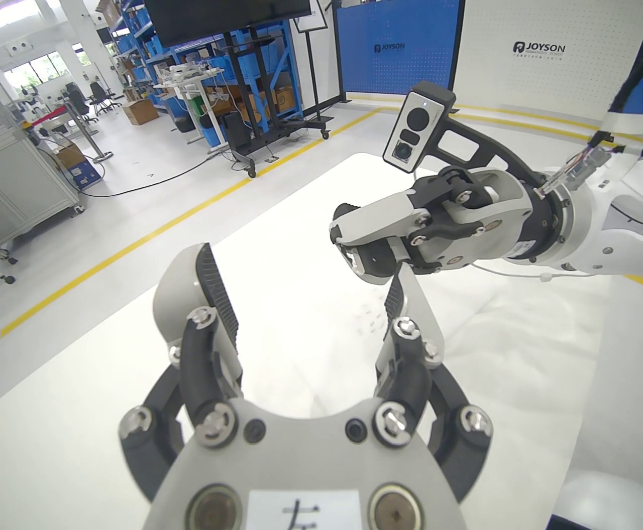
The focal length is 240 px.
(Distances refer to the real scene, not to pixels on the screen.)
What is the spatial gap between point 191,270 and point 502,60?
3.080 metres

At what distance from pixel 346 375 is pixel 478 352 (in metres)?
0.167

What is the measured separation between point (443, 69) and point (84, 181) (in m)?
4.258

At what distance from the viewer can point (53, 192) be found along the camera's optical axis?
2.163m

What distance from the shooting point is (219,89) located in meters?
2.683

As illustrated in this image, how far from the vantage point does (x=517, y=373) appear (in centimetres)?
26.9

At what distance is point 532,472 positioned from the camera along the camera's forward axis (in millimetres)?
210

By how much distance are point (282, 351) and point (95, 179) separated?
3.912 m

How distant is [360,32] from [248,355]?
141.54 inches

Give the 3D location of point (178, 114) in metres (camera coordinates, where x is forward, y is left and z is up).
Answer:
(3.747, 2.166, 2.443)

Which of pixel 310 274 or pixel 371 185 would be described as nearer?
pixel 310 274

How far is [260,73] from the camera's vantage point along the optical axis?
84.58 inches

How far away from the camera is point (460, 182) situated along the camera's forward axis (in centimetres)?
13.2

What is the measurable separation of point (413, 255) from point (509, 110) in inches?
118.27

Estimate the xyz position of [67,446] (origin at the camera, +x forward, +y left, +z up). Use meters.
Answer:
(0.269, 0.310, -0.230)

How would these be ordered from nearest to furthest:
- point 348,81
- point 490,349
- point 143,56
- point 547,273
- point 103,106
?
point 490,349, point 547,273, point 348,81, point 143,56, point 103,106

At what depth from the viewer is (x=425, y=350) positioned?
3.29 inches

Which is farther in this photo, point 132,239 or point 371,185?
point 132,239

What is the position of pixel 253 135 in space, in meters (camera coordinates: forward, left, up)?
(2.451, 0.606, 1.345)

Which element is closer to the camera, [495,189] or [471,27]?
[495,189]

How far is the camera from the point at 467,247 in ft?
0.530

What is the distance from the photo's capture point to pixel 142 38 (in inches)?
146.32

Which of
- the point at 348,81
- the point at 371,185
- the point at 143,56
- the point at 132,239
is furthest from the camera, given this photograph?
the point at 143,56
